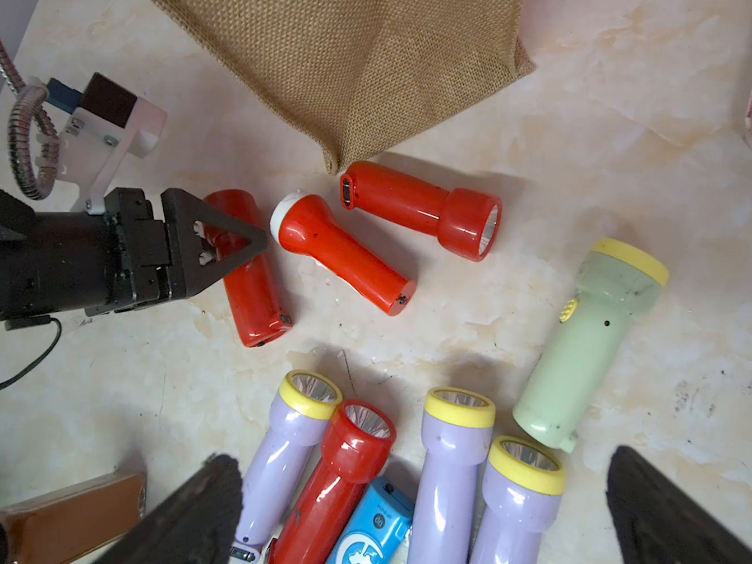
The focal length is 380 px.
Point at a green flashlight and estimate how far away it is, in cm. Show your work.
Pixel: (622, 278)
Opposite edges: (532, 436), (638, 249)
Span in the image = √((638 − 532)² + (436 − 249)²) = 215 px
Actual span ≈ 12.2 cm
Depth = focal length × actual span / span in the image = 380 × 12.2 / 215 = 21.6 cm
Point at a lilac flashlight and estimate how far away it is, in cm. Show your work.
Pixel: (457, 420)
Opposite edges: (417, 495), (474, 505)
Span in the image = √((474 − 417)² + (505 − 495)²) = 58 px
Actual span ≈ 3.5 cm
Depth = focal length × actual span / span in the image = 380 × 3.5 / 58 = 22.9 cm
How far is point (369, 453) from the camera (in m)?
0.245
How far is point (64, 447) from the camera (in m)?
0.361
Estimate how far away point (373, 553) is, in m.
0.241
